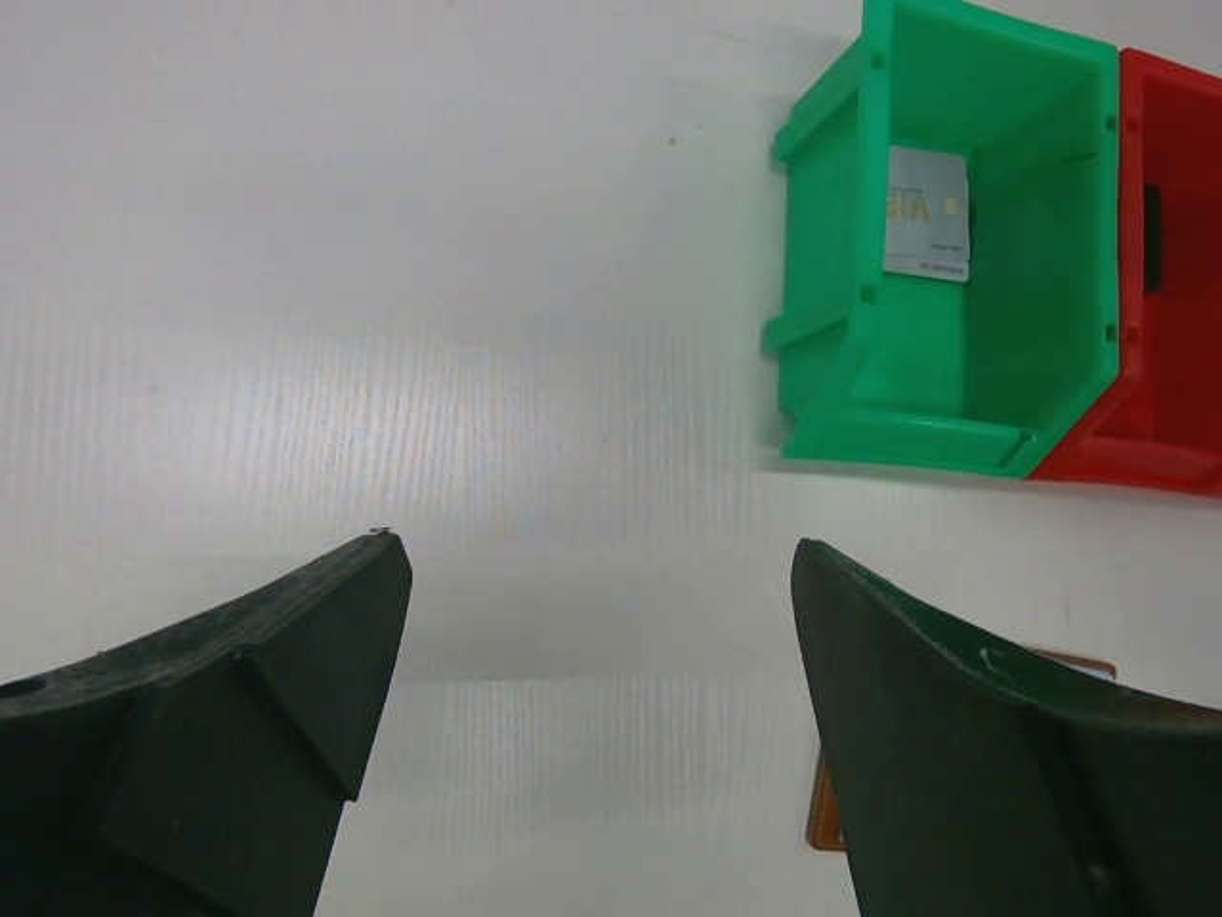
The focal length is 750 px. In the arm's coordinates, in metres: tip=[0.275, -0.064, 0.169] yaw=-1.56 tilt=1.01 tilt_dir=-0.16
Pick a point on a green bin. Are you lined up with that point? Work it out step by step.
Green bin: pixel (905, 371)
Going straight down, the gripper lands at: (505, 541)
Error right in the picture ≈ 0.187 m
Error up in the picture ≈ 0.082 m
Picture right, in the arm's axes = (cos(yaw), sin(yaw)) = (cos(-1.56), sin(-1.56)) = (0.011, -1.000)
Picture up, in the arm's axes = (-sin(yaw), cos(yaw)) = (1.000, 0.011)
Move = error right × picture right + error up × picture up = 0.187 × (0.011, -1.000) + 0.082 × (1.000, 0.011) = (0.084, -0.186) m
Target = tip + move = (0.275, -0.064) + (0.084, -0.186) = (0.359, -0.250) m
Distance to move = √(0.084² + (-0.186)²) = 0.204 m
Lined up (within 0.02 m)? 0.204 ≥ 0.02, so no
